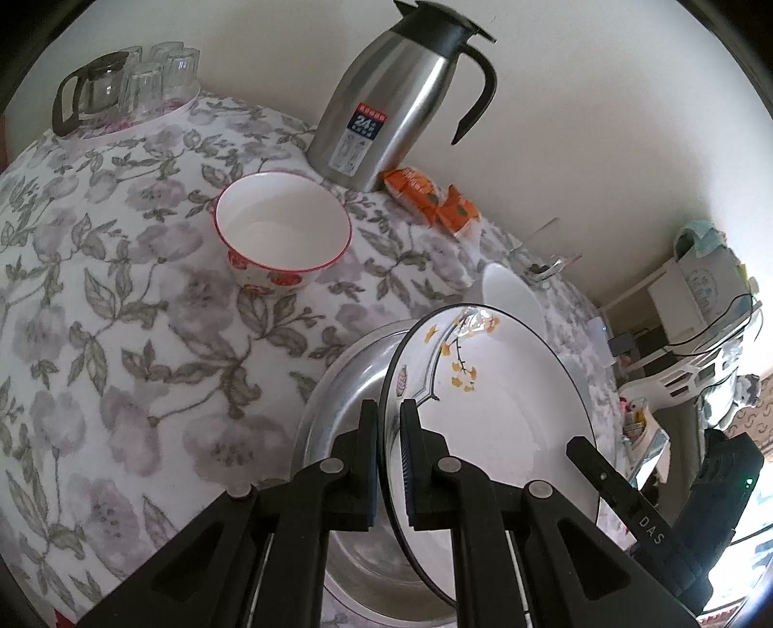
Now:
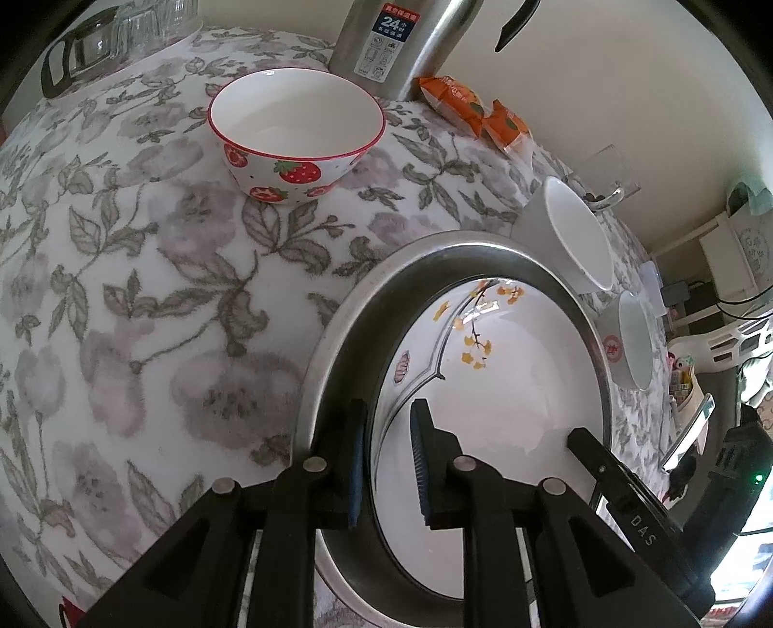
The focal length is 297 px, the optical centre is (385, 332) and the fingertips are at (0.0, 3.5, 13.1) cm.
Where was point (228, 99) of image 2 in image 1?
[228, 201]
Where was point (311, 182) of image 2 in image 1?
[294, 285]
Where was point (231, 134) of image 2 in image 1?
[232, 238]
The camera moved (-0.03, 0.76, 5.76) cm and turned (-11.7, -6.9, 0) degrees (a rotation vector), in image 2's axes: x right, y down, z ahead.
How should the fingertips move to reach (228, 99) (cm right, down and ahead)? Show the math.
In image 1: (228, 201)
Lens distortion: too large to triangulate
Estimated depth: about 13.0 cm
Right of the camera: about -10.4 cm
Down from the camera: about -15.4 cm
Offset = (right, down, depth) - fingertips = (-10.4, -15.4, 13.0) - (0.0, 3.5, 13.1) = (-10.4, -18.9, -0.1) cm
Is that point where the fingertips would close? no
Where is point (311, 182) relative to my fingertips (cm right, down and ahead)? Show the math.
In image 1: (294, 285)
Lens distortion: too large to triangulate
Estimated depth: about 15.4 cm
Right of the camera: about -4.3 cm
Down from the camera: about -8.7 cm
Offset = (right, down, depth) - fingertips = (-4.3, -8.7, 15.4) - (0.0, 3.5, 13.1) = (-4.3, -12.2, 2.3) cm
Is that point where the fingertips would close? no
